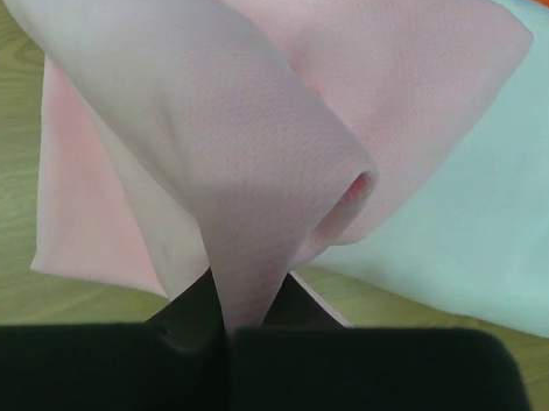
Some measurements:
Prompt: camera to the spot at pixel [112, 256] distance pls
(Unit: cm) Roughly is fine.
Response: 26 cm

Prompt: camera to the spot at pixel [93, 287] distance pls
(Unit: cm) Roughly is fine.
Response: 29 cm

Prompt: camera to the white t-shirt seen at [525, 217] distance pls
(Unit: cm) Roughly is fine.
Response: 26 cm

Prompt: camera to the spot at pixel [298, 156] distance pls
(Unit: cm) Roughly is fine.
Response: 9 cm

Prompt: camera to the spot at pixel [40, 332] distance pls
(Unit: cm) Roughly is fine.
Response: 3 cm

Prompt: camera to the spot at pixel [481, 277] distance pls
(Unit: cm) Roughly is fine.
Response: 26 cm

Prompt: How far away from the viewer does the spot at pixel [302, 168] sit, in cm? Roughly is fine.
Response: 9 cm

